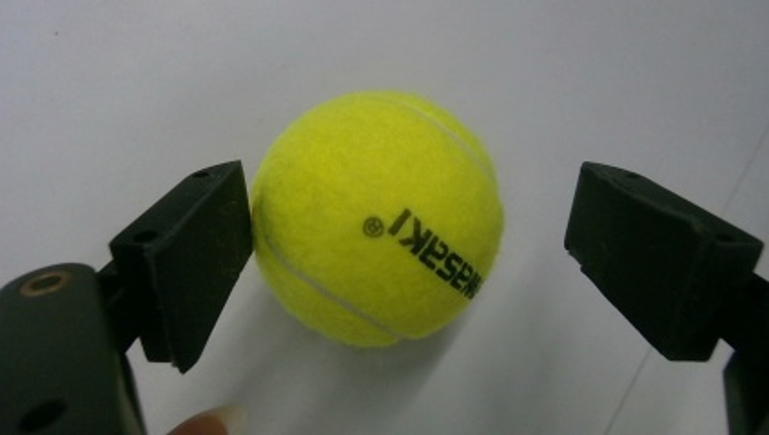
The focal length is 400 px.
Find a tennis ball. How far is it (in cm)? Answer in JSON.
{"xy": [378, 207], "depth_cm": 8.1}
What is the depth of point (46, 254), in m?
0.127
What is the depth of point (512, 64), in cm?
18.0
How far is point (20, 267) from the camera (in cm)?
12.5
